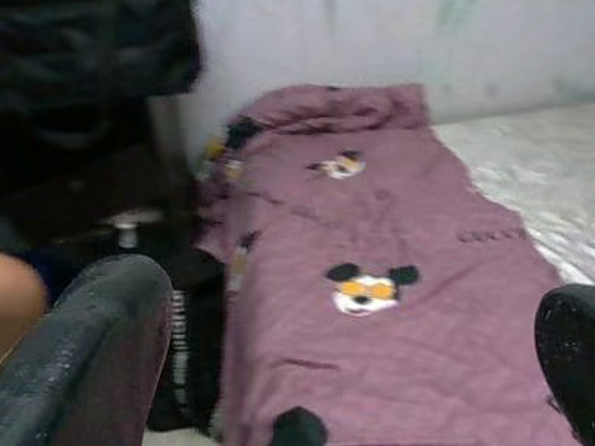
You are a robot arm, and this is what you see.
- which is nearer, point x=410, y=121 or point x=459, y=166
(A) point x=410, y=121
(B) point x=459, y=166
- (B)
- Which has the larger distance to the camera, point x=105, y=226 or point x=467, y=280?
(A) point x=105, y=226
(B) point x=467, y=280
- (A)
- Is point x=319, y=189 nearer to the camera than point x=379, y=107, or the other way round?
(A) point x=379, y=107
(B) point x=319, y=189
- (B)
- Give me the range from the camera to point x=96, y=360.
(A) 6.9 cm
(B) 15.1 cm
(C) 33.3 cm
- (A)
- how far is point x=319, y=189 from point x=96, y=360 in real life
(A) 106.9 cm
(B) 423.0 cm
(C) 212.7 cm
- (A)
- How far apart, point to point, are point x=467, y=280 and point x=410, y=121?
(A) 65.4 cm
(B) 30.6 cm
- (A)
